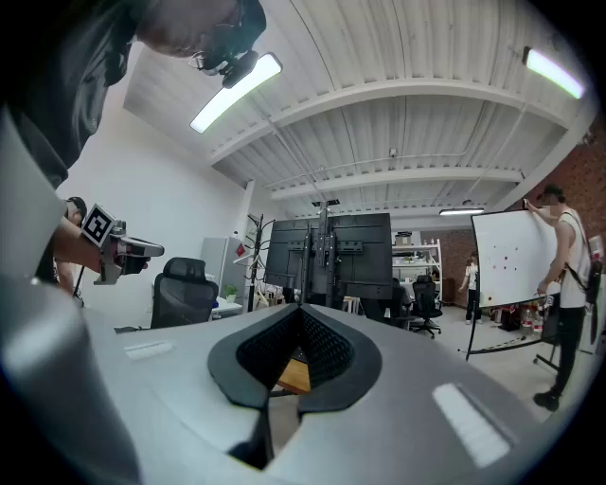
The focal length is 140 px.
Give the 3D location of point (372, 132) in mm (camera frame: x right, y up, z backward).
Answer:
(905, 1395, -1496)

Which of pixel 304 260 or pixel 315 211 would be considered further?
pixel 315 211

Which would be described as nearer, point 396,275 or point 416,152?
point 416,152

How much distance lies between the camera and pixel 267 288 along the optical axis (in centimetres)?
215.4

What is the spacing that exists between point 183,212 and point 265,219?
1.62 m

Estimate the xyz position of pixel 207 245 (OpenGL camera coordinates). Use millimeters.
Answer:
(-1379, -99, -1835)

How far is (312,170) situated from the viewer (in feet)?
7.97

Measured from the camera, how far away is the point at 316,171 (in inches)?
93.90

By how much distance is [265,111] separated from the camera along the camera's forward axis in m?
1.35

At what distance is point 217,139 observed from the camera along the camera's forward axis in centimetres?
172.6

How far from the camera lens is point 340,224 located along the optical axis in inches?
48.11

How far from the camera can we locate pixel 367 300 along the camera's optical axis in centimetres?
143.2

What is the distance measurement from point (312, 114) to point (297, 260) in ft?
4.97

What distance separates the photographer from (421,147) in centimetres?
148.8

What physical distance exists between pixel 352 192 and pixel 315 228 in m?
2.11

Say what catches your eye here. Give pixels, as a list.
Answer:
- desk (294,376)

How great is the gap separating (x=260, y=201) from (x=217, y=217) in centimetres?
99.9
